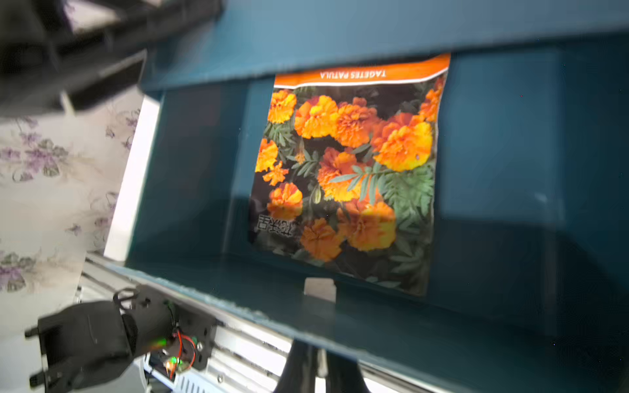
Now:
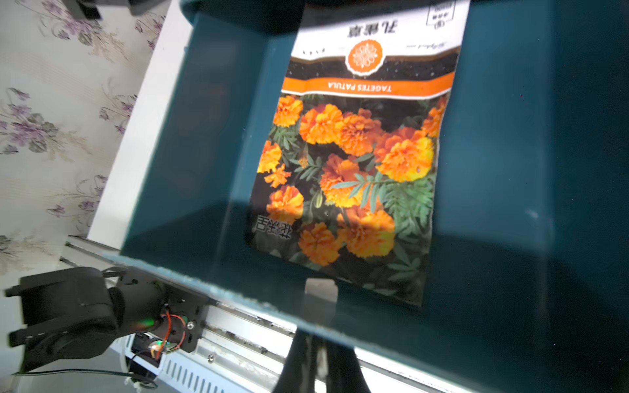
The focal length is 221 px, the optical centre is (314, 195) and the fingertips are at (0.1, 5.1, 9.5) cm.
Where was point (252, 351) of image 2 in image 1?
[258, 372]
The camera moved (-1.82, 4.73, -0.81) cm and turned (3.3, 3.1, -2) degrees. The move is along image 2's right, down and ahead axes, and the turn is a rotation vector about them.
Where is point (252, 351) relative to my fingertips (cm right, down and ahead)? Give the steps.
Match in image 1: (258, 372)
Lens distortion: small
Without the rotation = (258, 372) rotated by (-3.3, -3.1, 2) degrees = (235, 395)
Shift in y = 395 - 351 = 44 px
Pixels from centre = 395 - 195 = 200 px
Depth = (focal length * move down - pixels from centre * move ahead) / shift = (221 * 4.73 - 200 * (-0.81)) / 44 = (1045.33 - (-162)) / 44 = 1207.33 / 44 = 27.4 cm
Right of the camera: about -7.7 cm
Down from the camera: about 18.0 cm
From the fingertips = (right, down, depth) - fingertips = (-7.7, 18.0, 27.4) - (0.1, 5.1, 9.5) = (-7.8, 12.9, 17.9) cm
Would closing now pinch that exact spot? no
